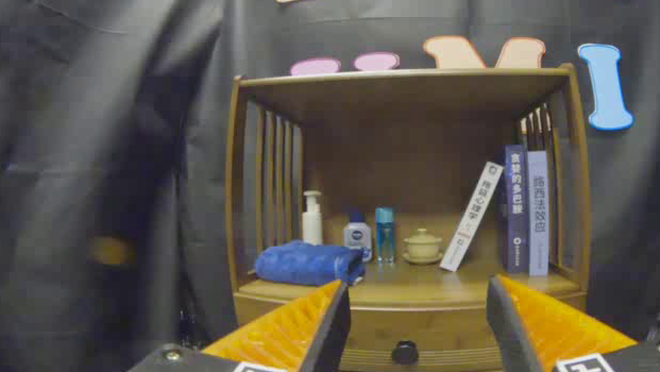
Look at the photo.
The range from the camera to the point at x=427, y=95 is 0.576 metres.
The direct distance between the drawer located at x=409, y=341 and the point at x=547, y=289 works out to 0.226 metres.
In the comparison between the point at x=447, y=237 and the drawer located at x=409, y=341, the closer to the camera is the drawer located at x=409, y=341.
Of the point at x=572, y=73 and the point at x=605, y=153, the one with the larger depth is the point at x=605, y=153.
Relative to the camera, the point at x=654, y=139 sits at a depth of 0.665 metres.
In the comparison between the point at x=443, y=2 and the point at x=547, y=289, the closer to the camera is the point at x=547, y=289.
